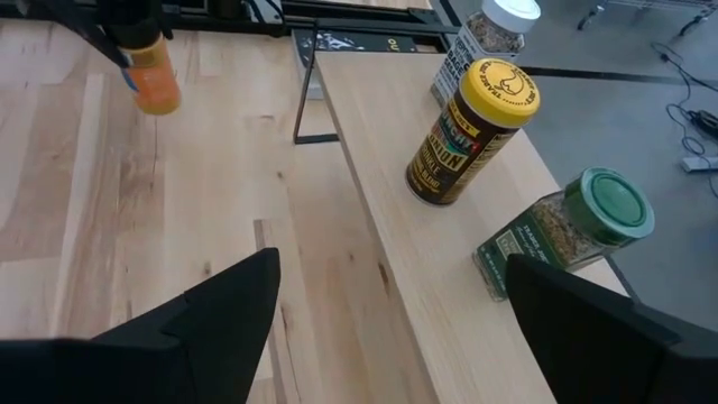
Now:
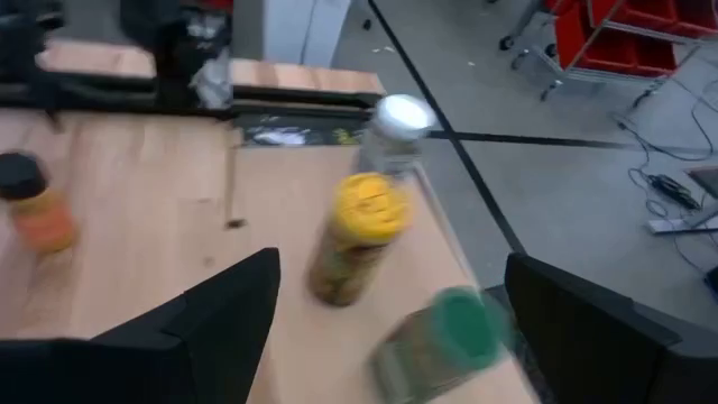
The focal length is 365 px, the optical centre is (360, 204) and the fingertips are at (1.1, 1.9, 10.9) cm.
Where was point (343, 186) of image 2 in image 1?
[474, 69]
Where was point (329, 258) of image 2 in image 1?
[445, 147]
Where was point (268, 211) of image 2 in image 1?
[360, 113]
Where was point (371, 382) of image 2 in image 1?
[476, 272]
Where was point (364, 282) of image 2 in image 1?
[469, 179]
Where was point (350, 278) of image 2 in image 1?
[460, 172]
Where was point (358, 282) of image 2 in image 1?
[465, 177]
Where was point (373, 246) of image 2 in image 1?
[505, 130]
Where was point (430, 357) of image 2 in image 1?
[571, 231]
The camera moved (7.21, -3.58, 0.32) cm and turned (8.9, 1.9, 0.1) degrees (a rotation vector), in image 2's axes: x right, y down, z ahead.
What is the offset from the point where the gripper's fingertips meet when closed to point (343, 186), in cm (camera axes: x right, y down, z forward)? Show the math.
Match in image 1: (474, 69)
Lens distortion: small
Corrected for the turn = (474, 69) rotated by (-8.9, -1.9, -0.1) degrees = (456, 131)
Parallax in x = 456 − 343 = 113 px
Pixels from centre = 456 − 360 = 96 px
Depth = (focal length × move right − pixels from centre × move ahead) / parallax = (365 × 7.21 − 96 × 0.32) / 113 = (2631.65 − 30.72) / 113 = 2600.93 / 113 = 23.0 cm
Right of the camera = (x − centre x) × depth / focal length = (343 − 360) × 23.0 / 365 = -1.1 cm
Down from the camera = (y − centre y) × depth / focal length = (186 − 204) × 23.0 / 365 = -1.1 cm
Offset = (right, down, depth) − fingertips = (-1.1, -1.1, 23.0) − (1.1, 1.9, 10.9) = (-2.2, -3.0, 12.1) cm
Would the fingertips close on that exact spot? no
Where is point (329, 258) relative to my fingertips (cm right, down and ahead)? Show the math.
Match in image 1: (445, 147)
Lens distortion: small
Corrected for the turn = (445, 147) rotated by (-8.9, -1.9, -0.1) degrees = (431, 204)
Parallax in x = 431 − 329 = 102 px
Pixels from centre = 431 − 360 = 71 px
Depth = (focal length × move right − pixels from centre × move ahead) / parallax = (365 × 7.21 − 71 × 0.32) / 102 = (2631.65 − 22.72) / 102 = 2608.93 / 102 = 25.6 cm
Right of the camera = (x − centre x) × depth / focal length = (329 − 360) × 25.6 / 365 = -2.2 cm
Down from the camera = (y − centre y) × depth / focal length = (258 − 204) × 25.6 / 365 = 3.8 cm
Offset = (right, down, depth) − fingertips = (-2.2, 3.8, 25.6) − (1.1, 1.9, 10.9) = (-3.3, 1.9, 14.7) cm
Would the fingertips close on that exact spot? no
